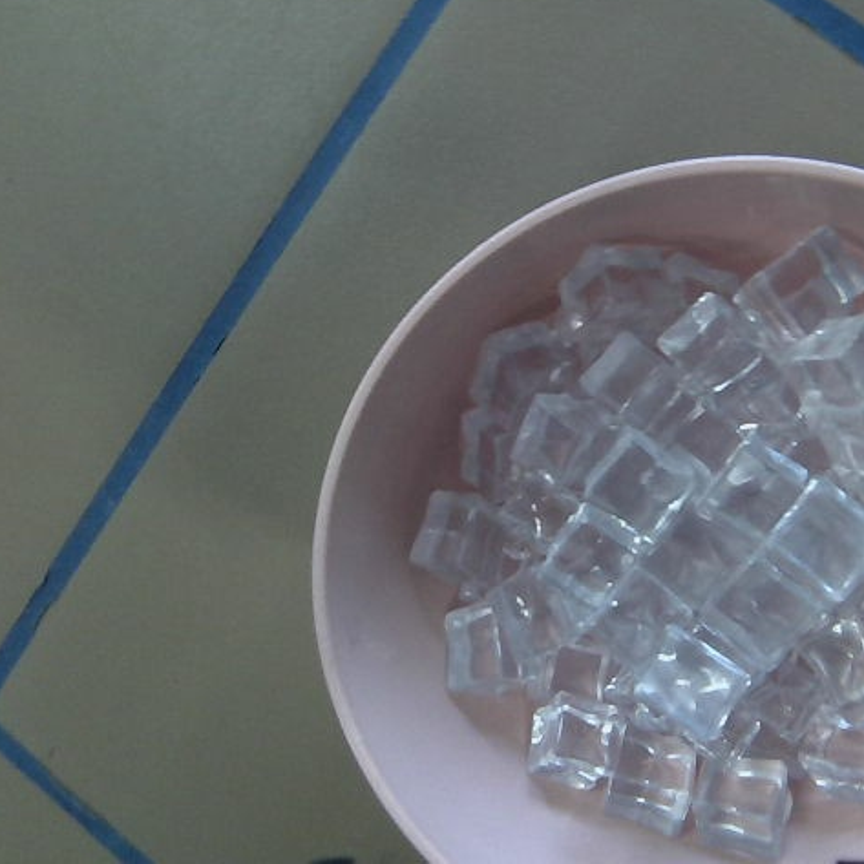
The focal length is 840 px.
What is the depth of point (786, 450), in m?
0.23
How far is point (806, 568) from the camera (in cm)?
22.6
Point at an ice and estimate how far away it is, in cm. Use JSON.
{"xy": [653, 771], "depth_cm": 25.4}
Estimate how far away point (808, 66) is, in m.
0.28
